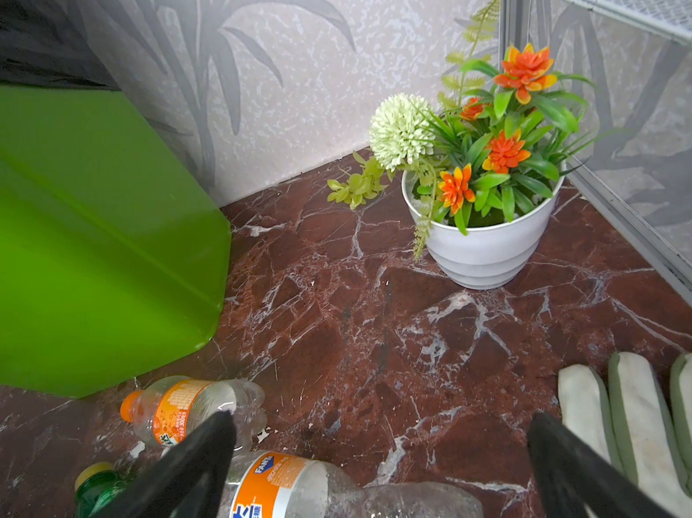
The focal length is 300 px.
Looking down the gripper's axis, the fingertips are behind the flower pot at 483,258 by 15.5 centimetres.
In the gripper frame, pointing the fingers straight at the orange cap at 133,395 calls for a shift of 25.5 centimetres to the left and 17.8 centimetres down.
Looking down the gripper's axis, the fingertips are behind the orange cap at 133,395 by 16.0 centimetres.
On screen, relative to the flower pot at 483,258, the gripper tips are lower.
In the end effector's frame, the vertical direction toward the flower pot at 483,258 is down.
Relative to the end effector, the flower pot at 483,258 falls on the right.
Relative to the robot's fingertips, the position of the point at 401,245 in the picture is higher.
